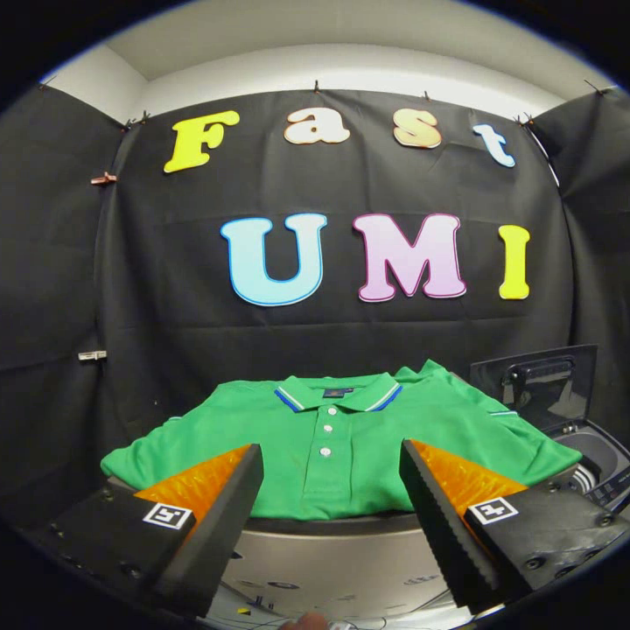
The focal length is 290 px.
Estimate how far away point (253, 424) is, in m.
0.270
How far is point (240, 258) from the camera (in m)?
0.833
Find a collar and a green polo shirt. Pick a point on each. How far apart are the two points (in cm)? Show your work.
Collar: at (298, 390), depth ≈ 36.7 cm
Green polo shirt: at (329, 425), depth ≈ 26.5 cm
Difference across the image ≈ 4.3 cm
Depth difference = 36.7 − 26.5 = 10.2 cm
Straight-line distance = √(difference across the image² + depth difference²) = √(4.3² + 10.2²) = 11.1 cm
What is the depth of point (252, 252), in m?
0.832
